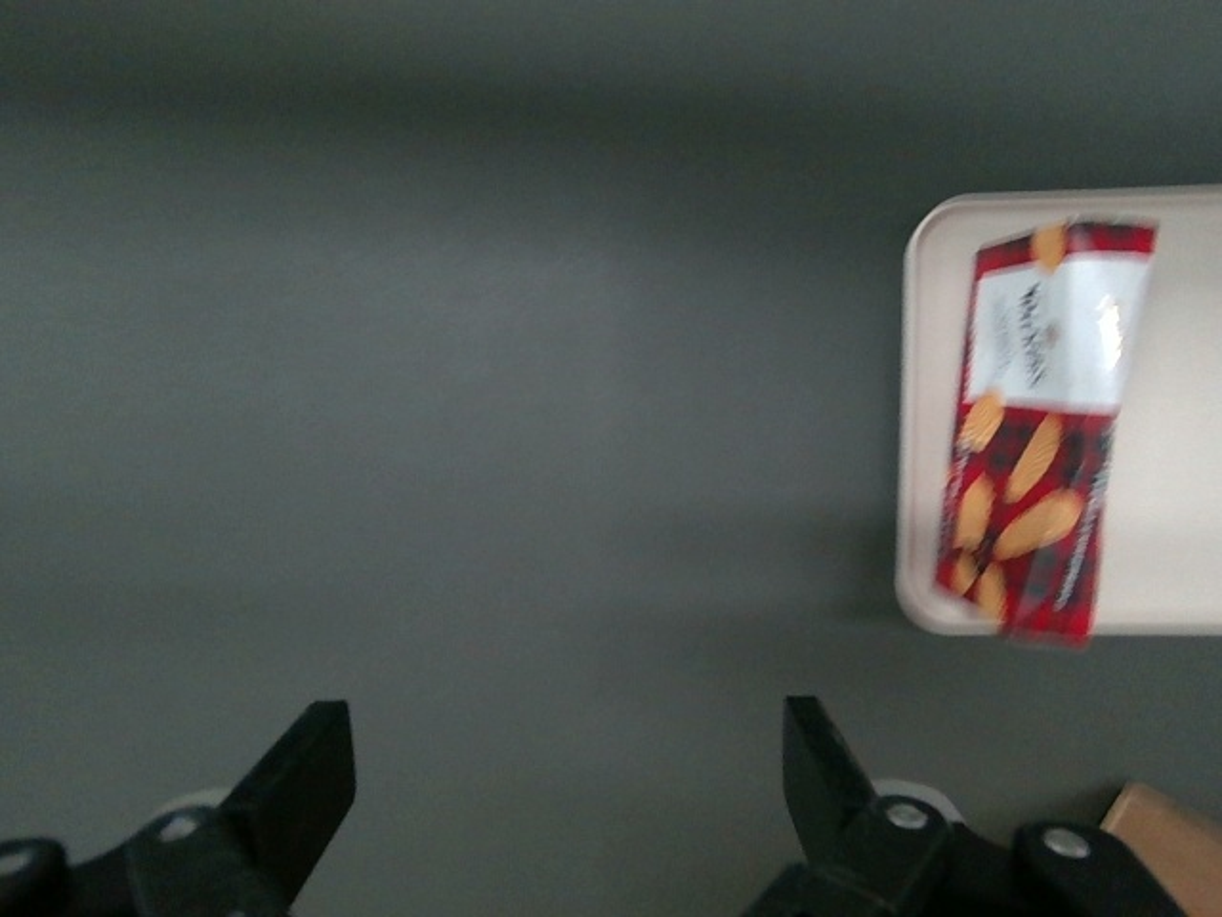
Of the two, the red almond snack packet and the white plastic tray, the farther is the white plastic tray.
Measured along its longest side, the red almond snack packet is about 208mm.
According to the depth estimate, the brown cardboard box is 437mm from the camera.
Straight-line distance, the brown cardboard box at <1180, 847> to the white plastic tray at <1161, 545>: 178mm.
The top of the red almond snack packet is 107mm above the tabletop.
